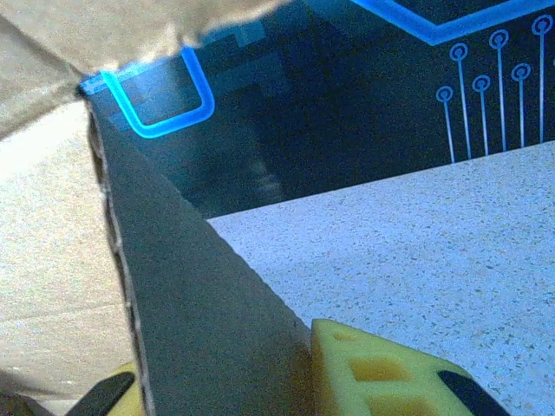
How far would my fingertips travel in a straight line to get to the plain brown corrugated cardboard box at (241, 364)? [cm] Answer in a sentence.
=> Right now, the plain brown corrugated cardboard box at (241, 364) is 3.5cm from the gripper tips.
